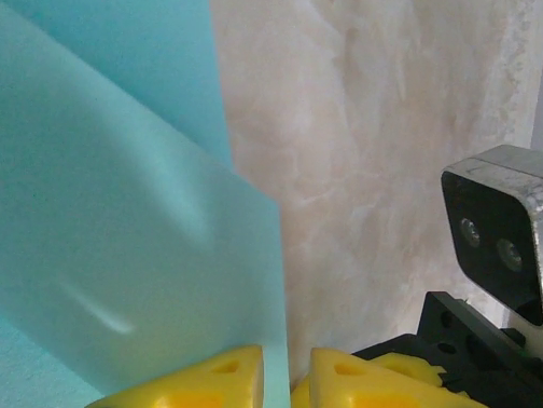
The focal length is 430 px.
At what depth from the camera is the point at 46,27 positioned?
0.221 ft

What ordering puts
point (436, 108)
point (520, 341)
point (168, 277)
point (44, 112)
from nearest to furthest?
1. point (44, 112)
2. point (168, 277)
3. point (520, 341)
4. point (436, 108)

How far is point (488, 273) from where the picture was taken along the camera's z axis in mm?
129

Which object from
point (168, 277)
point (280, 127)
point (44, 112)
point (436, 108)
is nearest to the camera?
point (44, 112)

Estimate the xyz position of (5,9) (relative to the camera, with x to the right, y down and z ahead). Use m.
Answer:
(-0.038, -0.028, 0.062)

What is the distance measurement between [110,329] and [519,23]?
430 millimetres

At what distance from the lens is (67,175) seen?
7.4 centimetres

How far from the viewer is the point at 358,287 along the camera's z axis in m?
0.173

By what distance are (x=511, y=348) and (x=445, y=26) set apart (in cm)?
16.2

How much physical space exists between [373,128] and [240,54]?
0.078 meters

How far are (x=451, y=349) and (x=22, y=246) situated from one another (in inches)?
5.36

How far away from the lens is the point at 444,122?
0.236 metres

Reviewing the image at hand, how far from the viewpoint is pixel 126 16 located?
3.07 inches

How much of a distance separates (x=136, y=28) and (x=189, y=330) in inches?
2.54

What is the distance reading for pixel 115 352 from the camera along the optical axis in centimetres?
8.5

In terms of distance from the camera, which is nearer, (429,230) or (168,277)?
(168,277)

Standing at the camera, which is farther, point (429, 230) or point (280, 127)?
point (429, 230)

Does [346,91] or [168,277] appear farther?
[346,91]

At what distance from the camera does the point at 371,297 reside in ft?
0.608

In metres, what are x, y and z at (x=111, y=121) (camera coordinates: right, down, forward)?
(-0.029, -0.015, 0.078)

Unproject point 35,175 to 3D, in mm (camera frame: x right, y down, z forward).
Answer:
(-39, -5, 71)

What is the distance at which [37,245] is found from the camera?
0.237 feet
